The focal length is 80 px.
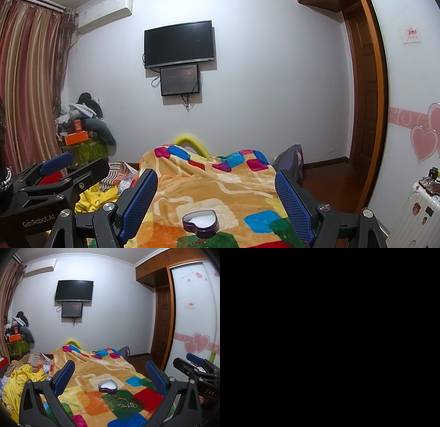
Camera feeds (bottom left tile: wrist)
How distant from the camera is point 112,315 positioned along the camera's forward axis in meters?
1.750

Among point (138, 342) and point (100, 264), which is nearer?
point (100, 264)

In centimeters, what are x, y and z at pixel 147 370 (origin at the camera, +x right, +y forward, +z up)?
(5.3, 10.4, -4.7)

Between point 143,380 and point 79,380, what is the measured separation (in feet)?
1.312

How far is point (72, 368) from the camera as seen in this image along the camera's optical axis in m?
0.104

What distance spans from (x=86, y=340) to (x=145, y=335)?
1.534 meters

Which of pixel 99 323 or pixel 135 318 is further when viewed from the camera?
pixel 135 318

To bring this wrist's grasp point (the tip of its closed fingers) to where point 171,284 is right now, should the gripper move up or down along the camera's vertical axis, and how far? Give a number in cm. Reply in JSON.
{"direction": "up", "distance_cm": 86.3}

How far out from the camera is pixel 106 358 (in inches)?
37.96

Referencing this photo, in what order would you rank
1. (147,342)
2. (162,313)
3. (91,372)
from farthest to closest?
(147,342) → (162,313) → (91,372)

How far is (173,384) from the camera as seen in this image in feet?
0.184

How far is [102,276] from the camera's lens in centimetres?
148.2

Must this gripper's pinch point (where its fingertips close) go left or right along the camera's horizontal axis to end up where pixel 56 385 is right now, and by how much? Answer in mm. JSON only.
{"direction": "left", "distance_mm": 54}

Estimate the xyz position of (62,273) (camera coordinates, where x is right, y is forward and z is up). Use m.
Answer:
(-0.976, 1.178, 1.302)

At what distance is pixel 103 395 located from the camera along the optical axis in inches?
13.68

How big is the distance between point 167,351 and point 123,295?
145.9 cm

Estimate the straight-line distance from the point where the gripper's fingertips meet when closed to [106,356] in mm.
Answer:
869

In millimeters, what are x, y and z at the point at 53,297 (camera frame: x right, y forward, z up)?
(-1100, 1247, 770)

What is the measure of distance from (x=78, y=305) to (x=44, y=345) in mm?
1085

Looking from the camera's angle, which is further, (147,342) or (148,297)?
(147,342)

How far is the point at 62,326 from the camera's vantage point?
4.741 feet

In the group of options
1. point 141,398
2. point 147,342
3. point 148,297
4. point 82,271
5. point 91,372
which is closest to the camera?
point 141,398

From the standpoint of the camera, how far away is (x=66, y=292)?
1.263 meters

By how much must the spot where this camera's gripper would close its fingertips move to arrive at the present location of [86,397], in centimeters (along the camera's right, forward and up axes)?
(-10.1, 15.6, -22.6)

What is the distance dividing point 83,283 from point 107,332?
1.127m

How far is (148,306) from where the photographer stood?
204.0 cm

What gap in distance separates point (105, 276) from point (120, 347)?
1.684 metres
